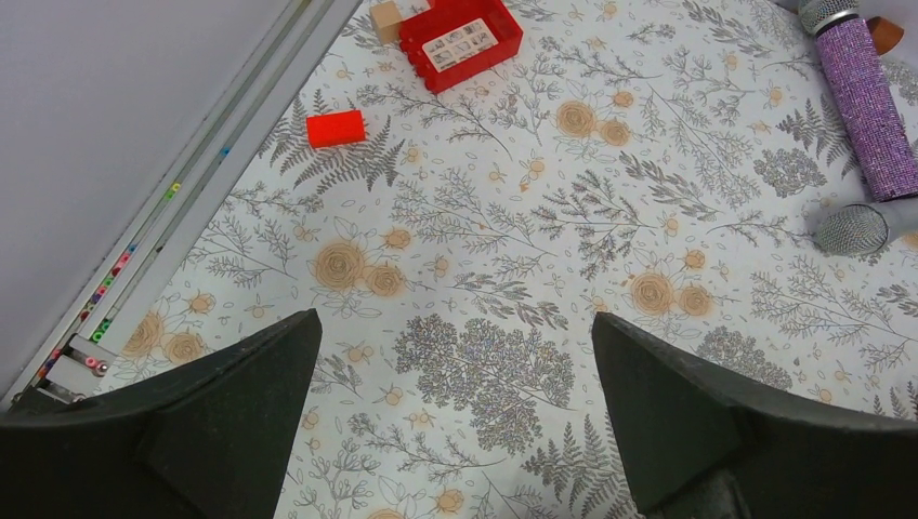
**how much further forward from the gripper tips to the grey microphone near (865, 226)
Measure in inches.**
8.1 inches

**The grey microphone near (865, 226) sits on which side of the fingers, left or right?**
Right

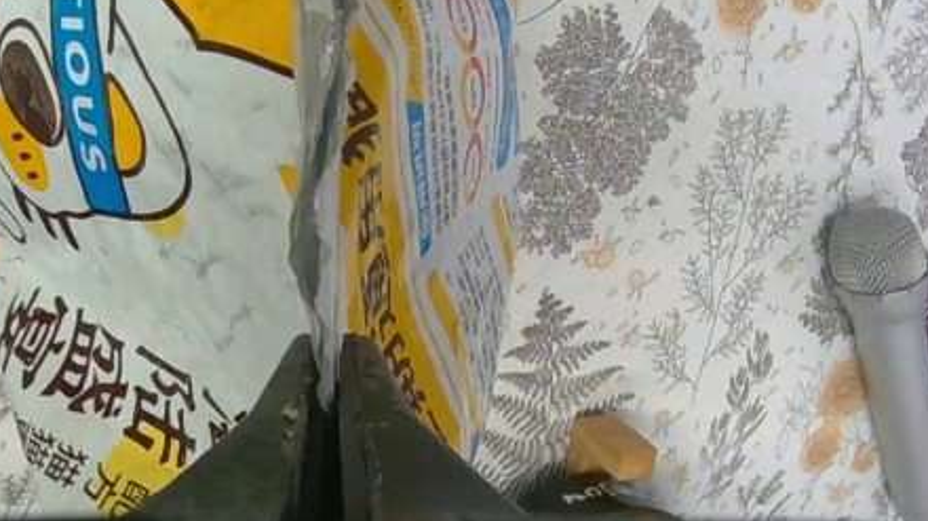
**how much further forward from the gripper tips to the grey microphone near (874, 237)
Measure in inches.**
8.5 inches

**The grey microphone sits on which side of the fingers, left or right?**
Right

